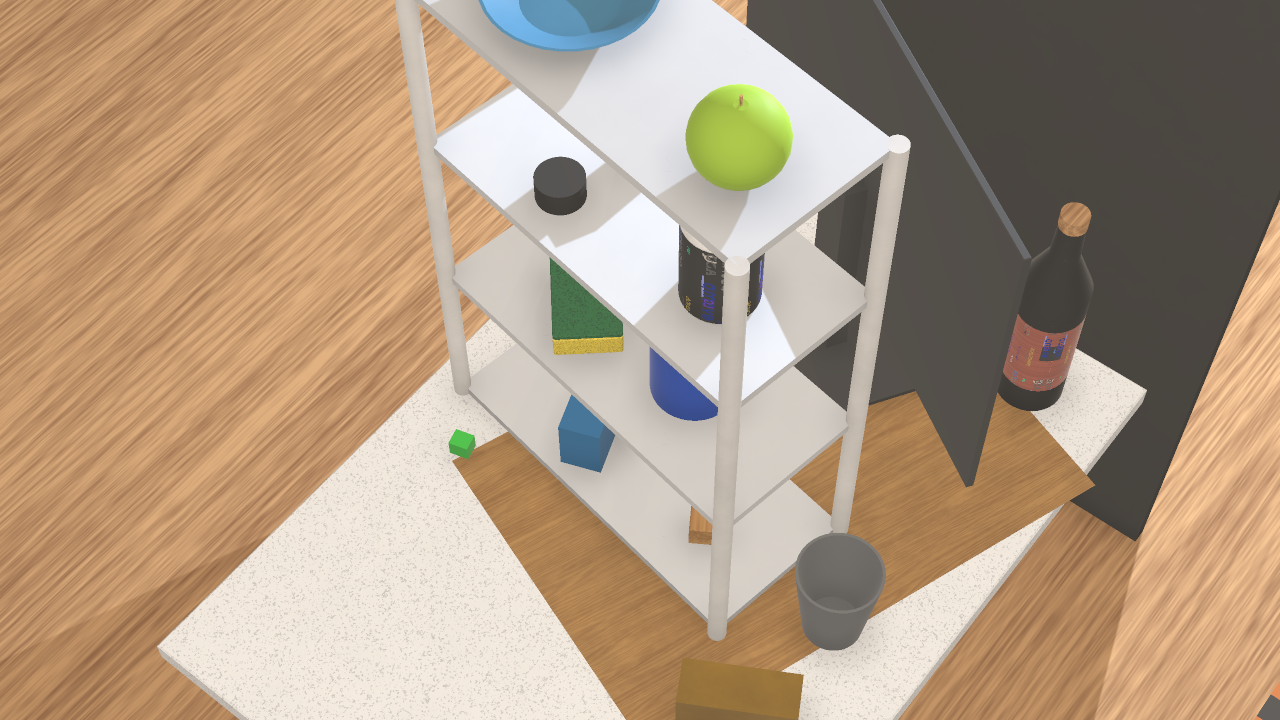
The bottle seen at (1049, 317) and the spot at (961, 651): which is further from the camera? Answer in a sentence.
Of the bottle seen at (1049, 317) and the spot at (961, 651), the more distant from the viewpoint is the spot at (961, 651).
Guess how far the spot at (628, 213) is from the lens. (in m) Roughly is fine. Answer in a sentence.
As far as I can tell, the spot at (628, 213) is 1.8 meters from the camera.
Estimate the distance between the camera and the cup seen at (837, 586). (in m) Roughly is fine. Answer in a sentence.
The camera depth at the cup seen at (837, 586) is 2.0 meters.
distance from camera to the block seen at (462, 444)? (in m) Roughly is fine. Answer in a sentence.
The camera is separated from the block seen at (462, 444) by 2.1 meters.
What depth does the camera see the monitor seen at (938, 234) at? (in m) Roughly is fine. Answer in a sentence.
The monitor seen at (938, 234) lies at roughly 1.9 meters from the camera.
